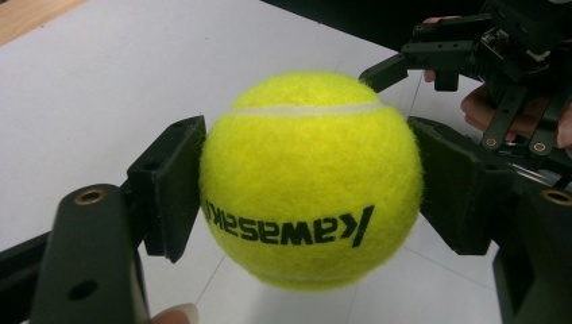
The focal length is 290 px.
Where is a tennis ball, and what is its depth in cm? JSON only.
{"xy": [310, 182], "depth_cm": 7.1}
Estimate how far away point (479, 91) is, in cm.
24.4
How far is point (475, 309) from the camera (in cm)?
20.6
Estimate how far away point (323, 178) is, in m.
0.072
